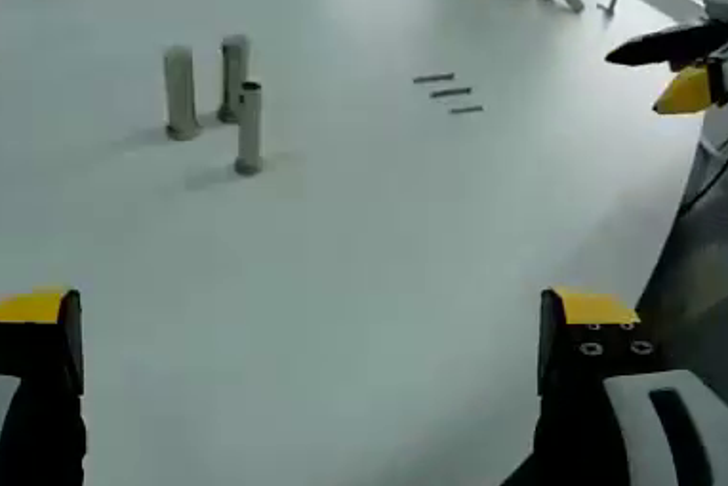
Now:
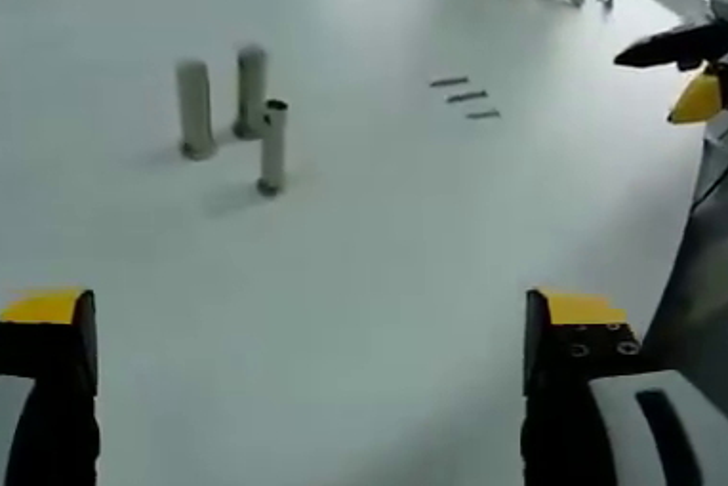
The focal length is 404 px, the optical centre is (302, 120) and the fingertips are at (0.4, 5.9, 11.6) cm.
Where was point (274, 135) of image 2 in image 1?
[250, 116]
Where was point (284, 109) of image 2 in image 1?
[258, 90]
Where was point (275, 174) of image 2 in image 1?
[252, 154]
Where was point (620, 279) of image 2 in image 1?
[604, 275]
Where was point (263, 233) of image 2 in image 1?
[243, 216]
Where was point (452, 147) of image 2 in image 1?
[434, 140]
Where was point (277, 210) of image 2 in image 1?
[256, 193]
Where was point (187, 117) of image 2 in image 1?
[173, 101]
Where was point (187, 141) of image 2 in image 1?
[172, 124]
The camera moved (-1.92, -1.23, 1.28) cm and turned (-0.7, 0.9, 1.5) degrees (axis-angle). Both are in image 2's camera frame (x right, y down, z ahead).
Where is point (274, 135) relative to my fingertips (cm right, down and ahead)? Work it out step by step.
In image 1: (250, 116)
Lens distortion: small
Corrected for the turn = (250, 116) rotated by (0.7, -0.9, -1.5) degrees = (243, 112)
Parallax in x = 243 - 274 = -31 px
Pixels from centre = 243 - 302 = -59 px
Depth = (focal length * move right - pixels from centre * move ahead) / parallax = (404 * (-1.92) - (-59) * 1.28) / (-31) = (-775.68 - (-75.52)) / (-31) = -700.16 / (-31) = 22.6 cm
Right of the camera = (x - centre x) * depth / focal length = (274 - 302) * 22.6 / 404 = -1.6 cm
Down from the camera = (y - centre y) * depth / focal length = (135 - 120) * 22.6 / 404 = 0.8 cm
Offset = (right, down, depth) - fingertips = (-1.6, 0.8, 22.6) - (0.4, 5.9, 11.6) = (-2.0, -5.1, 11.0) cm
Between the fingers? no
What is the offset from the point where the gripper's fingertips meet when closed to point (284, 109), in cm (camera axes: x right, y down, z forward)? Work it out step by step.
In image 1: (258, 90)
Lens distortion: small
Corrected for the turn = (258, 90) rotated by (0.7, -0.9, -1.5) degrees = (251, 86)
Parallax in x = 251 - 284 = -33 px
Pixels from centre = 251 - 302 = -51 px
Depth = (focal length * move right - pixels from centre * move ahead) / parallax = (404 * (-1.92) - (-51) * 1.28) / (-33) = (-775.68 - (-65.28)) / (-33) = -710.4 / (-33) = 21.5 cm
Right of the camera = (x - centre x) * depth / focal length = (284 - 302) * 21.5 / 404 = -1.0 cm
Down from the camera = (y - centre y) * depth / focal length = (109 - 120) * 21.5 / 404 = -0.6 cm
Offset = (right, down, depth) - fingertips = (-1.0, -0.6, 21.5) - (0.4, 5.9, 11.6) = (-1.4, -6.5, 9.9) cm
Between the fingers? no
